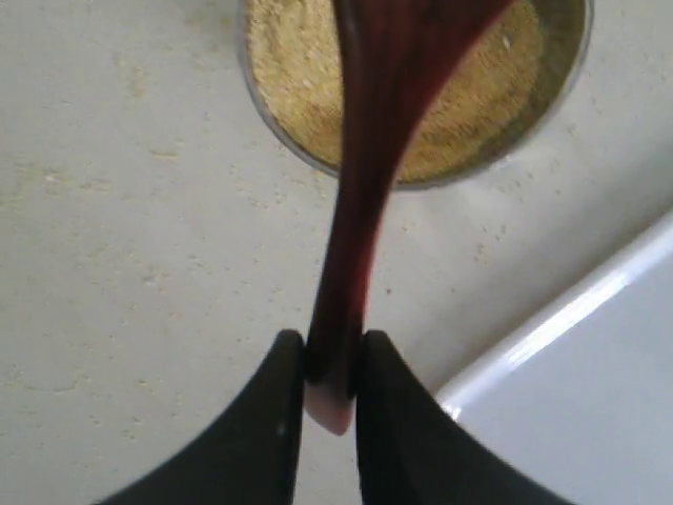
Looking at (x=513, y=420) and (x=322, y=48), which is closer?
(x=322, y=48)

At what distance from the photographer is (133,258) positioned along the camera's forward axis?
0.968 ft

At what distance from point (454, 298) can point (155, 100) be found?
195mm

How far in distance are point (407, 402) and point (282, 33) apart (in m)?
0.178

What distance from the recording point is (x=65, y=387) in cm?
30.5

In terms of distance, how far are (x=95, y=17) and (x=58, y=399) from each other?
0.722ft

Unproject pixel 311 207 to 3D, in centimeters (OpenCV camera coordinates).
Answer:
(-1.2, -1.2, 27.9)

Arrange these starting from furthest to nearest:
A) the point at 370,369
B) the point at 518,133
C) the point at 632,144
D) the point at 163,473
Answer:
the point at 632,144, the point at 518,133, the point at 370,369, the point at 163,473

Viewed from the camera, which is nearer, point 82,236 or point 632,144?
point 632,144

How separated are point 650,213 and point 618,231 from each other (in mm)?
17

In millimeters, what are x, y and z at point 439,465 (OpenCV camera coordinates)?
(14, 31, 68)

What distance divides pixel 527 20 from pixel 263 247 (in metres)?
0.167

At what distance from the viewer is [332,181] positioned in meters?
0.277

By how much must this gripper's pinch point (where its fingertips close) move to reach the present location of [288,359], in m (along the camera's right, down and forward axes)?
(-0.008, -0.007, -0.020)

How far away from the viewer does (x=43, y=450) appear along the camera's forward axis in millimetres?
309

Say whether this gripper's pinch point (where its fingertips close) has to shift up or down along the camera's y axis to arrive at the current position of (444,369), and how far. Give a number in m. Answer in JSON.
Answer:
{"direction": "down", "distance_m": 0.042}

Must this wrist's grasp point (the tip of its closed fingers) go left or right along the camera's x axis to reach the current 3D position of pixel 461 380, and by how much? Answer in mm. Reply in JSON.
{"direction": "right", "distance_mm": 65}

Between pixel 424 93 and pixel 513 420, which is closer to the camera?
pixel 424 93

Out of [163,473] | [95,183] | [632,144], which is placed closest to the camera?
[163,473]

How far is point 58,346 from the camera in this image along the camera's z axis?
0.304 meters

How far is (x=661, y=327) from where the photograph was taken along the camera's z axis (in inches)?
10.11

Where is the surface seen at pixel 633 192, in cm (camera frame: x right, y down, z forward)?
(14.7, -1.9, 25.6)

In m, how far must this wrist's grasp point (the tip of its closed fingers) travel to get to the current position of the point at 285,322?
0.168

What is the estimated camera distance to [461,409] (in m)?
0.272

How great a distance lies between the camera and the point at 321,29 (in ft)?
0.730

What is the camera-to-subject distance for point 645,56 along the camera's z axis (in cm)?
25.3

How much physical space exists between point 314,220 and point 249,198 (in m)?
0.038
